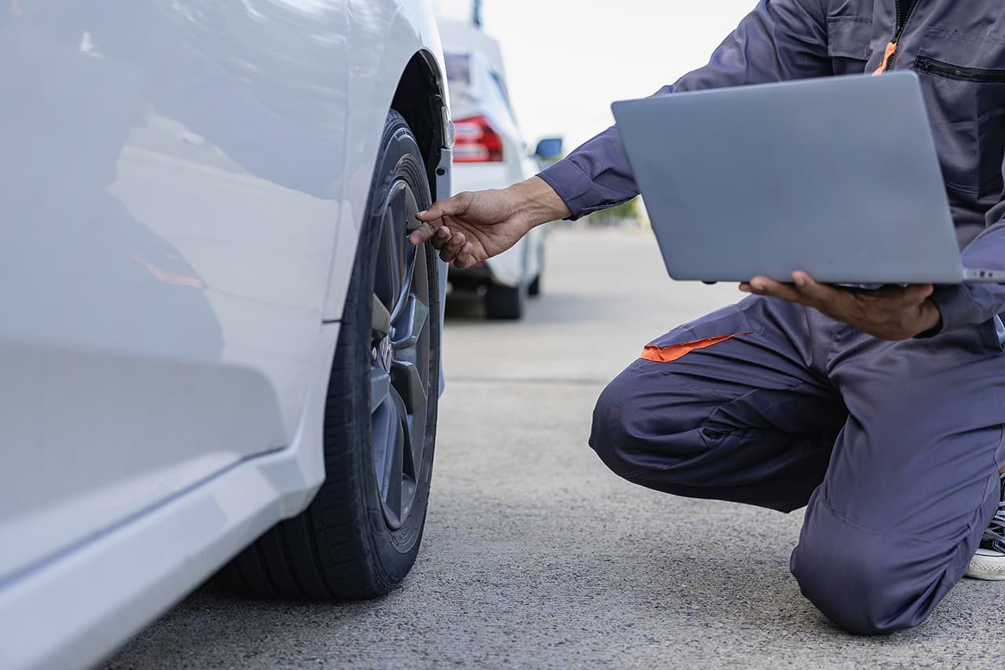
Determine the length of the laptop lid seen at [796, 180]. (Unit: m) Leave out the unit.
0.35
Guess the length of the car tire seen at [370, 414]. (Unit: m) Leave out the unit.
0.58
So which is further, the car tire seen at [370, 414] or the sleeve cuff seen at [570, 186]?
sleeve cuff
